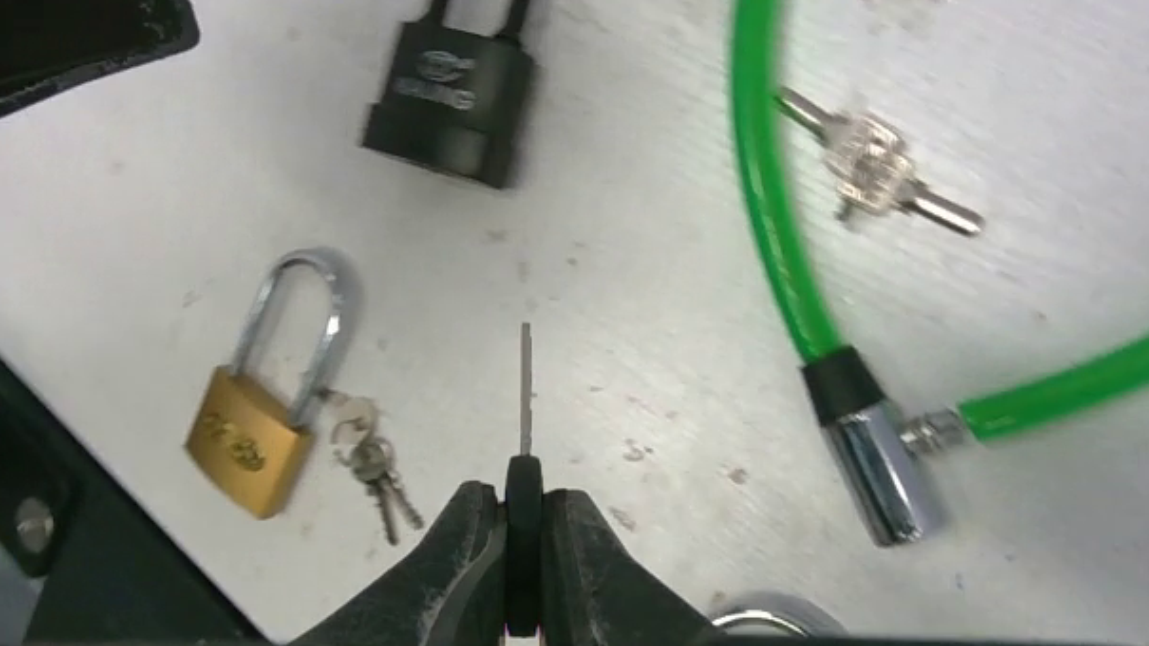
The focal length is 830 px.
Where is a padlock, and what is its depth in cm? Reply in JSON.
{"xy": [447, 114], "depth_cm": 28.5}
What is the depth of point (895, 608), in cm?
25.3
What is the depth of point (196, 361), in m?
0.391
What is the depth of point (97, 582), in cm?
43.4
